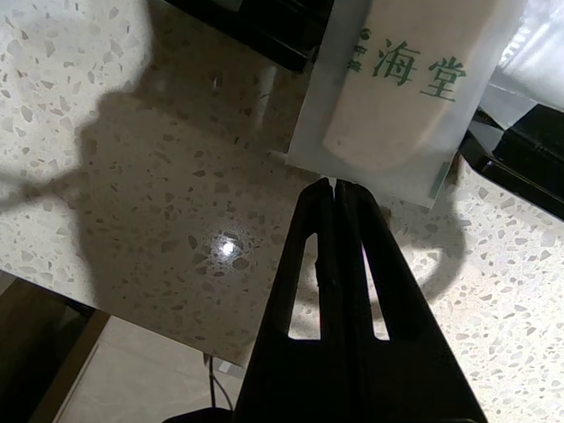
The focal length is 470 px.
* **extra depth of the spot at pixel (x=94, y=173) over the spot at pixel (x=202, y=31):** 0.023 metres
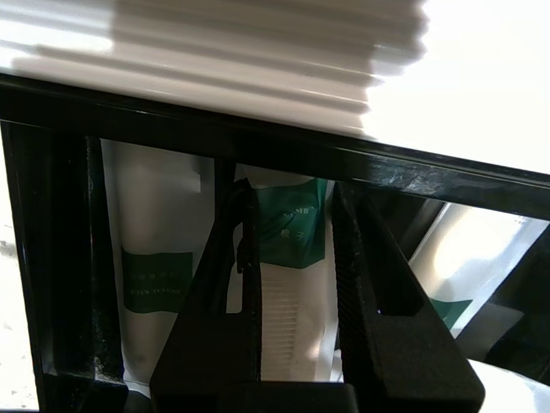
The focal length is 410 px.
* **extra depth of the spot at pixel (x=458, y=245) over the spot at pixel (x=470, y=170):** 0.057 metres
